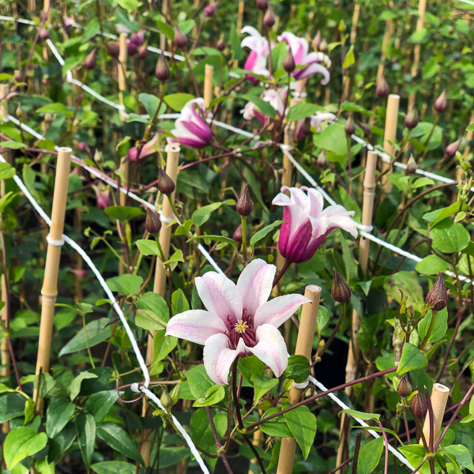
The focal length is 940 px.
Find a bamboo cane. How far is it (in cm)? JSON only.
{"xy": [52, 264], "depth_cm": 55.7}
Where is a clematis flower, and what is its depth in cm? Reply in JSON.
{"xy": [237, 321], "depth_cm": 43.9}
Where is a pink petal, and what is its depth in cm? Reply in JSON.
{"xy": [195, 325], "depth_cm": 42.6}
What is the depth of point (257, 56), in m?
0.701
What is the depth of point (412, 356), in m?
0.411
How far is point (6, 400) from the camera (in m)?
0.561
